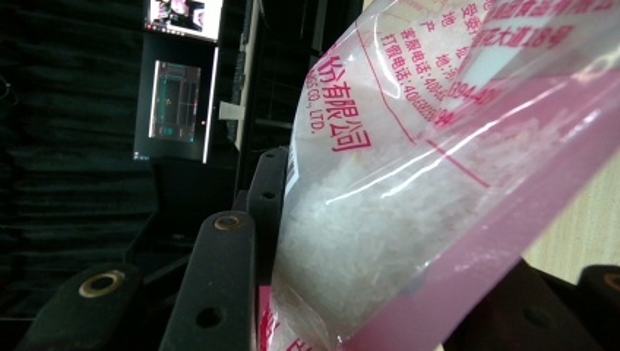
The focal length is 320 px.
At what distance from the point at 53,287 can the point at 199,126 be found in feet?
5.074

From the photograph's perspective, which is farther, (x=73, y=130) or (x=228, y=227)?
(x=73, y=130)

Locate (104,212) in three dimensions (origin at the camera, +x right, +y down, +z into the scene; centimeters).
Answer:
(-138.5, 24.9, 212.7)

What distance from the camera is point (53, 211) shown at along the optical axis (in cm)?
205.5

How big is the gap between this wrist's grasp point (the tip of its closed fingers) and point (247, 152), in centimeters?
122.8

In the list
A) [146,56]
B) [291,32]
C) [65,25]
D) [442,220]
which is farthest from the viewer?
[65,25]

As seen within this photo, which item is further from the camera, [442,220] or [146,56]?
[146,56]

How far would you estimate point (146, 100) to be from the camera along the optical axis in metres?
1.715

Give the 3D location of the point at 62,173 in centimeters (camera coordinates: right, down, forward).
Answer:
(-159.9, -1.7, 203.2)

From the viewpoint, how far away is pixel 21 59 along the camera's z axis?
1886mm

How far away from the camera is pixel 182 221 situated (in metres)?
2.069

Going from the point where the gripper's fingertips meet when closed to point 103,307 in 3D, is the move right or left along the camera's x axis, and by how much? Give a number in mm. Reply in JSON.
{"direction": "left", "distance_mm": 46}

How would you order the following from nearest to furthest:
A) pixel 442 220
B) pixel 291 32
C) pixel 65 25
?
pixel 442 220 < pixel 291 32 < pixel 65 25

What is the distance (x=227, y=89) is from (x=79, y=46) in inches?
38.72

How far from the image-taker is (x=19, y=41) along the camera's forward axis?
6.128 ft

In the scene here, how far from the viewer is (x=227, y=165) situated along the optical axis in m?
1.906

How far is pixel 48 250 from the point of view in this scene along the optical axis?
208.3 cm

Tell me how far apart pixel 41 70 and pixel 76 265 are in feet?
4.153

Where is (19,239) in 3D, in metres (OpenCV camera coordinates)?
(-1.874, 0.409, 2.036)

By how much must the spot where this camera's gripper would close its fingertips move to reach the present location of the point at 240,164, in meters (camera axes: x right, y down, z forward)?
(-0.295, -0.054, 1.195)

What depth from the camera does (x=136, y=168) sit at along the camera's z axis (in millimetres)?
2123

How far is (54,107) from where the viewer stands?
1962 mm

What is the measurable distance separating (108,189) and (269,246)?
2.426m

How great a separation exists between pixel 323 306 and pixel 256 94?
1298mm

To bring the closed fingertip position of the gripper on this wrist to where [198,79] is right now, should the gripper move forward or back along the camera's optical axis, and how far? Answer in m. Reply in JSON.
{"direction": "forward", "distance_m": 1.627}

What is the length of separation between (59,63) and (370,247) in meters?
2.516

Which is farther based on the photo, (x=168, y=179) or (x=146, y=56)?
(x=168, y=179)
